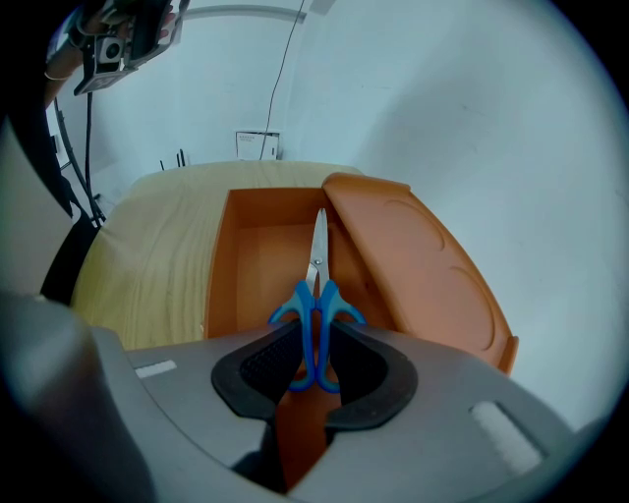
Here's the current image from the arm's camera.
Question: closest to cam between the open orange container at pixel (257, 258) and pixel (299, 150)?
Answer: Pretty sure it's the open orange container at pixel (257, 258).

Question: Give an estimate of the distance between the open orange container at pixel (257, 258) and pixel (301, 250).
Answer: Roughly 4.9 cm.

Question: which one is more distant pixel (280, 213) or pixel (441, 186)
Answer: Pixel (441, 186), I'd say.

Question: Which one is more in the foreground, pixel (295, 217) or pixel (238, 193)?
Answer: Should be pixel (238, 193).

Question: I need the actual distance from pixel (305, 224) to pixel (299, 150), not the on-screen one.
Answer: It's about 79.8 cm.

